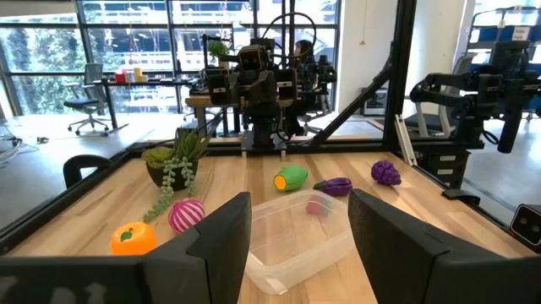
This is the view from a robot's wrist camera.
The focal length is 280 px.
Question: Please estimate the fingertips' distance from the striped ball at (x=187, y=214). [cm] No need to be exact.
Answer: 33 centimeters

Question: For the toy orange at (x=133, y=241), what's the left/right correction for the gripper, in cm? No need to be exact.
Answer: left: 18 centimeters

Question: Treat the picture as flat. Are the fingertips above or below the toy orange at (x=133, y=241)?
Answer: above

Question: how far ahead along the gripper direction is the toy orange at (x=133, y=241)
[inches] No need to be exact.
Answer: 7 inches

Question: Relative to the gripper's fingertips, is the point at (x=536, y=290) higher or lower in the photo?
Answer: lower

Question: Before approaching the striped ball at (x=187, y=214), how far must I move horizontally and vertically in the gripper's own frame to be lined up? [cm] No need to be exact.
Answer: left: 14 centimeters and down: 16 centimeters

